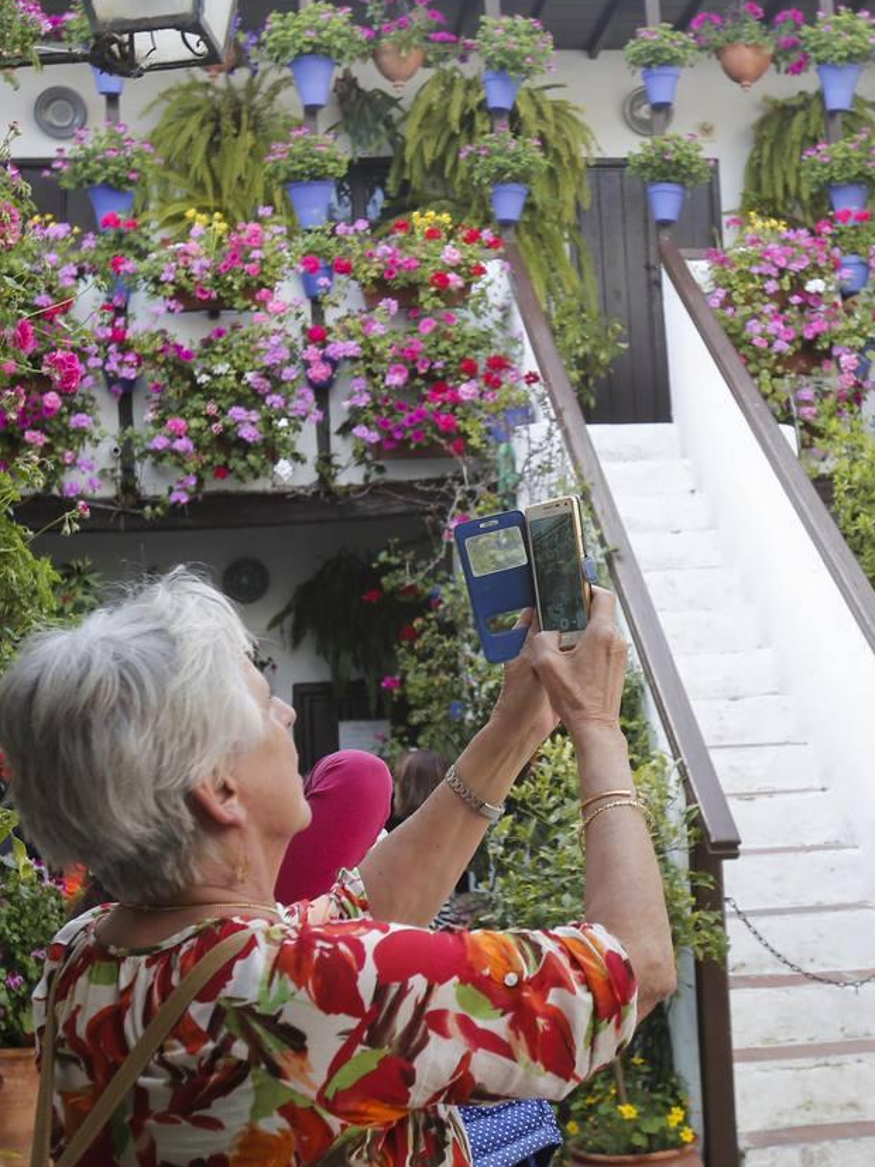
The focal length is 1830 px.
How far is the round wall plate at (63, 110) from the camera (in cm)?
1007.8
